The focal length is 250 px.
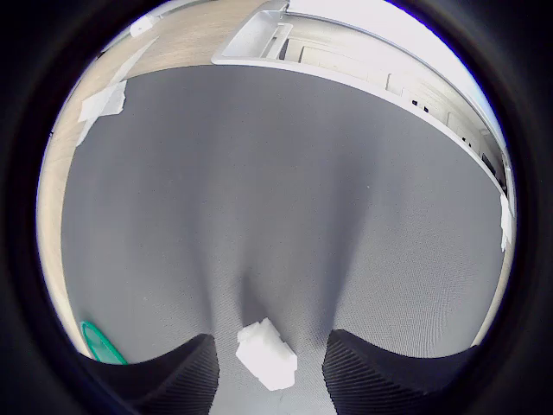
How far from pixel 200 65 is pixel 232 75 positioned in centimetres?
2.5

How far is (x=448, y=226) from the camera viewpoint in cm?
8.9

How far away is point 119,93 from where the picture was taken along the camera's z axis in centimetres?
10.1

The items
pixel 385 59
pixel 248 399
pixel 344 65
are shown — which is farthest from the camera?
pixel 344 65

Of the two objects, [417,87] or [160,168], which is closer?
[160,168]

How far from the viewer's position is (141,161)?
0.312 feet

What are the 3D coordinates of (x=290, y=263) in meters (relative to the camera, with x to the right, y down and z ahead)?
(0.004, 0.018, 0.090)

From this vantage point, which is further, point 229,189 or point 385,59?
point 385,59

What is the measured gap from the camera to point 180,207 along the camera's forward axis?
9.3cm

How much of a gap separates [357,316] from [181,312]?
0.074 m

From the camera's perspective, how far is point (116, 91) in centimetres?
10.2

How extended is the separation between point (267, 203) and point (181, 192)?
0.119 ft

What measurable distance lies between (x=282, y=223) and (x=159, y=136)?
2.79 inches

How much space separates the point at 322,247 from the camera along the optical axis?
0.296 feet

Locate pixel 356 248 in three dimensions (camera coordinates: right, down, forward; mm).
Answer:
(30, 13, 90)

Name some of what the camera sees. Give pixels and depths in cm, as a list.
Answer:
- black mat (258, 190): 9.2 cm

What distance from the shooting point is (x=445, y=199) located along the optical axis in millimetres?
90

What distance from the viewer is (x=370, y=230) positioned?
0.296 feet
